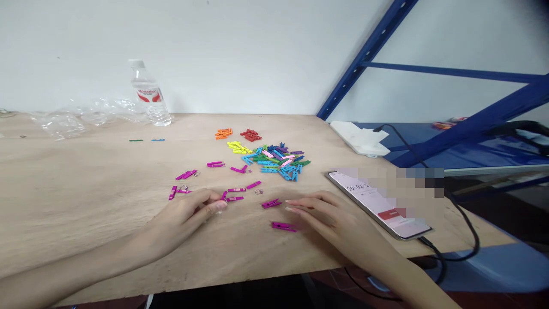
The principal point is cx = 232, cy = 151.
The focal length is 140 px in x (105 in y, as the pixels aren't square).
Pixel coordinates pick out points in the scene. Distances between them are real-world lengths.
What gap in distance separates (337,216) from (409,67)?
691 mm

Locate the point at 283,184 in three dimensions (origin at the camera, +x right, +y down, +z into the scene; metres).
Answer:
(0.107, 0.091, 0.289)

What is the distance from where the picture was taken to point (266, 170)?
313 millimetres

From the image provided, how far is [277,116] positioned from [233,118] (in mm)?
204

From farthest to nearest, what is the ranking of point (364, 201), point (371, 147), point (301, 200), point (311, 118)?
point (311, 118), point (371, 147), point (364, 201), point (301, 200)

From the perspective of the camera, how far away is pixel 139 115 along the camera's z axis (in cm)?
48.2

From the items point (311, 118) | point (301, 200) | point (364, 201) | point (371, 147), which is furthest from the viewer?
point (311, 118)

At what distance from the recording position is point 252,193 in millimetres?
267

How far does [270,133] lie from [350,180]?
262mm

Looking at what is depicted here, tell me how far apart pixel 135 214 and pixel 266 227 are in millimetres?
217

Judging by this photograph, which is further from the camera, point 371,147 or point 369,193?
point 371,147

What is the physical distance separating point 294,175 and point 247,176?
0.105 metres

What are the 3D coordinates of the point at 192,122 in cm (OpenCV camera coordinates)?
(-14.4, -13.6, 49.5)

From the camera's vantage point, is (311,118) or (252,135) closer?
(252,135)

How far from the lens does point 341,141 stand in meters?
0.460

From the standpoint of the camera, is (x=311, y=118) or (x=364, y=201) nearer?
(x=364, y=201)

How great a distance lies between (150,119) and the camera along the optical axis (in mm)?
464

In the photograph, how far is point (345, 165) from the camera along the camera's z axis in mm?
350

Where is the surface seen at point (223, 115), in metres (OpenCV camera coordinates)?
(-0.039, -0.195, 0.568)

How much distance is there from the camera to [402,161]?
14.28 inches

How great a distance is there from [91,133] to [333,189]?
662mm

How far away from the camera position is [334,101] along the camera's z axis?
1.883 feet

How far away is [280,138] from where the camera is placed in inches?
17.10
